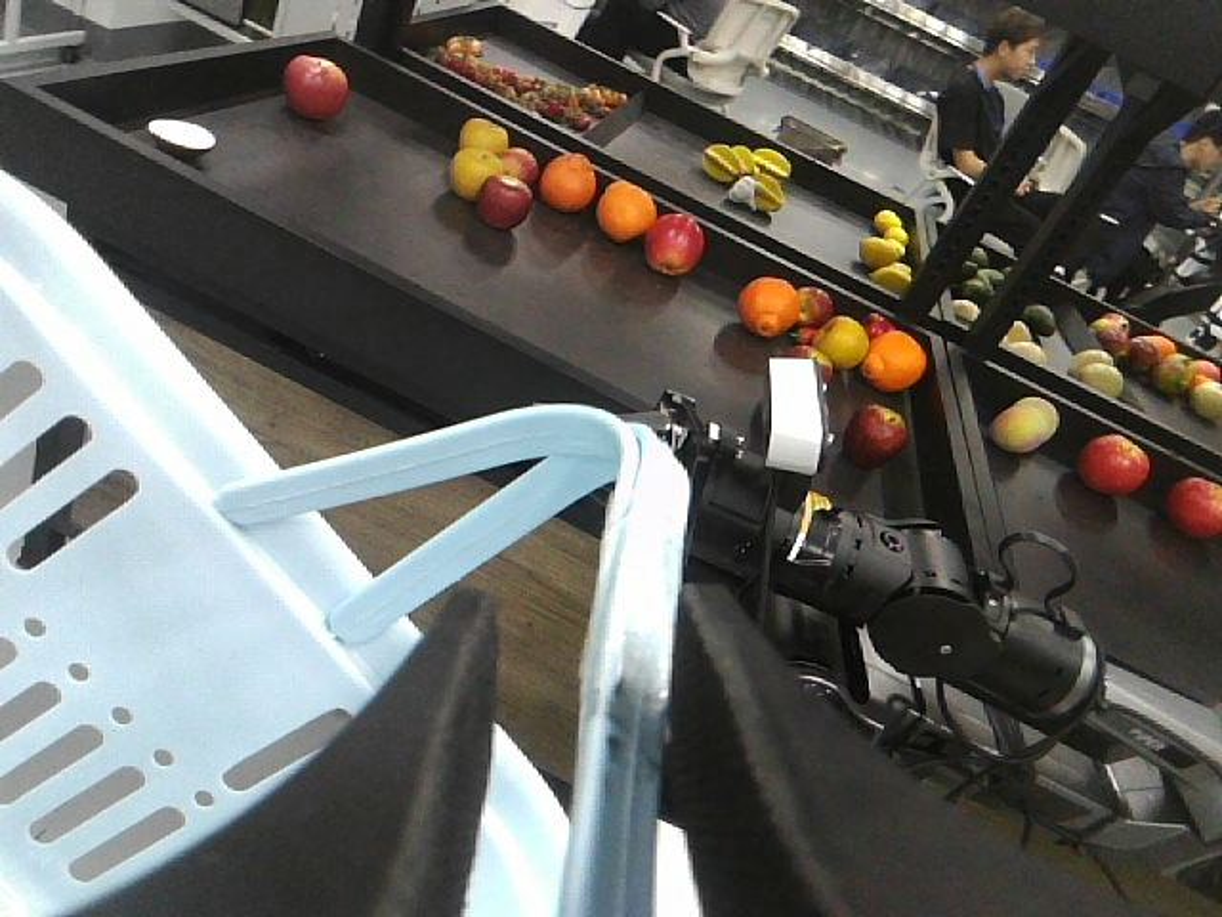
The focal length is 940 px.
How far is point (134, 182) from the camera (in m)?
0.846
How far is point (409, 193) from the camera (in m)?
1.063
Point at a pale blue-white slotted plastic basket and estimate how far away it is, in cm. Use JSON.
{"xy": [201, 639], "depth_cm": 24.9}
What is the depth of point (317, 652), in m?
0.245
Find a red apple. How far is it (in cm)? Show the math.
Position in the image: (503, 205)
Endpoints: (496, 226), (512, 177)
Span in pixels = √((512 - 496)² + (226 - 177)²) = 52 px
True span ≈ 5.7 cm
Depth = focal length × true span / span in pixels = 940 × 5.7 / 52 = 103.0 cm
